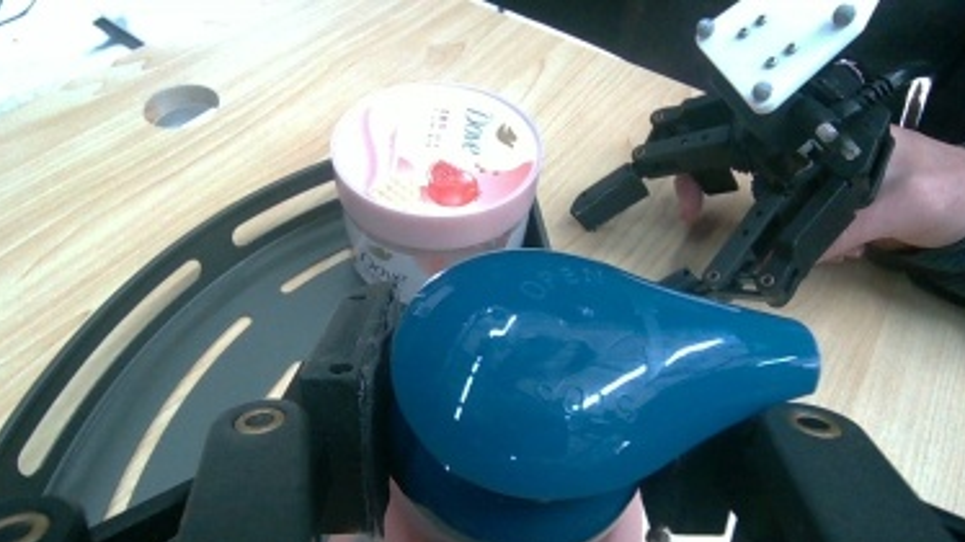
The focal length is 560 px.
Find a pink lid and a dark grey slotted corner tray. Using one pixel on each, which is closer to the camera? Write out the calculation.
Pink lid: at (434, 145), depth ≈ 25.2 cm
Dark grey slotted corner tray: at (233, 303), depth ≈ 28.4 cm
Depths: 25.2 < 28.4
Closer: pink lid
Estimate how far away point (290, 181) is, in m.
0.286
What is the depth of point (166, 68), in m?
0.408
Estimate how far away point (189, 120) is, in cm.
38.3
